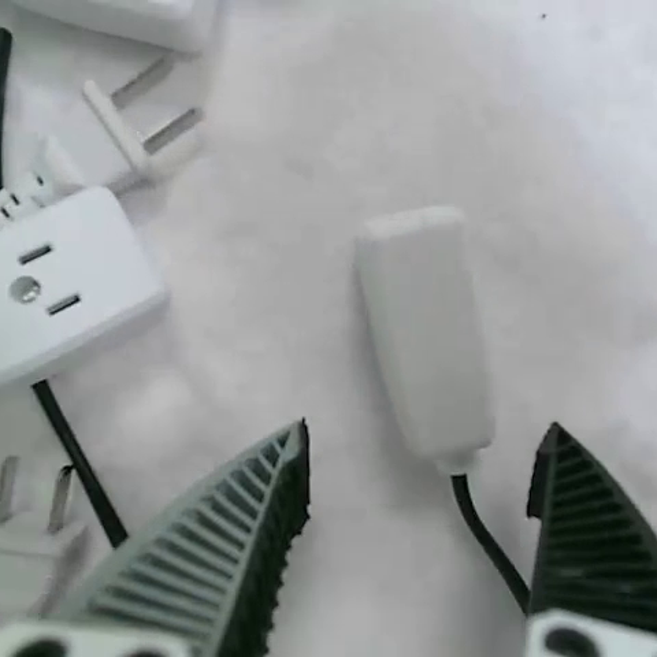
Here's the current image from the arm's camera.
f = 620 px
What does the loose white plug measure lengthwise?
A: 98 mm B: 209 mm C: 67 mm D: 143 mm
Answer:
C
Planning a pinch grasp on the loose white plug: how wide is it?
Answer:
27 mm
